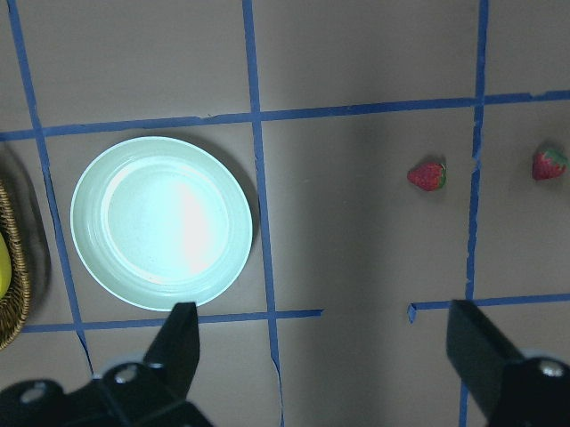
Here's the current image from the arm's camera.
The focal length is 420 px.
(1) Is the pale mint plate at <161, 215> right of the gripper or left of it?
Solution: left
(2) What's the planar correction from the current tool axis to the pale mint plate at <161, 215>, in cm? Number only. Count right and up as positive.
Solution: [-16.4, -3.0]
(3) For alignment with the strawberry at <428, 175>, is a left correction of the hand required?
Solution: no
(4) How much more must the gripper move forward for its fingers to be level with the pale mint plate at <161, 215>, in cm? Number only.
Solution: 30.4
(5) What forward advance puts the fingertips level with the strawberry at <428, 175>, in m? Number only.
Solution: 0.289
